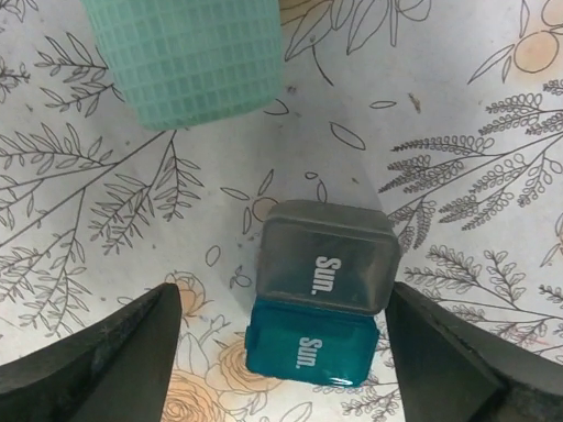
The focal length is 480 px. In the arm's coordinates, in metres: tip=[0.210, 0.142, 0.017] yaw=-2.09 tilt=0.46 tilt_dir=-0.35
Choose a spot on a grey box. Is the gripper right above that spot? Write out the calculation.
Grey box: pixel (330, 247)
Going straight down, the gripper lands at: (282, 294)
Gap right in the picture: about 0.014 m
Gap up in the picture: about 0.022 m
Picture right, in the arm's axes = (cos(yaw), sin(yaw)) = (cos(-2.09), sin(-2.09)) = (-0.496, -0.868)
Picture up, in the arm's axes = (-sin(yaw), cos(yaw)) = (0.868, -0.496)
Move = gap right * picture right + gap up * picture up = 0.014 * (-0.496, -0.868) + 0.022 * (0.868, -0.496) = (0.012, -0.023) m
Target = tip + move = (0.210, 0.142) + (0.012, -0.023) = (0.222, 0.119) m
Length of the move = sqrt(0.012^2 + (-0.023)^2) = 0.026 m
Lined up (within 0.02 m)? 0.026 >= 0.02, so no
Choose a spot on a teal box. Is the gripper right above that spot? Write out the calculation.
Teal box: pixel (310, 345)
Going straight down, the gripper lands at: (282, 294)
Gap right in the picture: about 0.010 m
Gap up in the picture: about -0.011 m
Picture right, in the arm's axes = (cos(yaw), sin(yaw)) = (cos(-2.09), sin(-2.09)) = (-0.496, -0.868)
Picture up, in the arm's axes = (-sin(yaw), cos(yaw)) = (0.868, -0.496)
Move = gap right * picture right + gap up * picture up = 0.010 * (-0.496, -0.868) + (-0.011) * (0.868, -0.496) = (-0.015, -0.003) m
Target = tip + move = (0.210, 0.142) + (-0.015, -0.003) = (0.195, 0.139) m
Length of the move = sqrt((-0.015)^2 + (-0.003)^2) = 0.015 m
Lined up (within 0.02 m)? 0.015 < 0.02, so yes
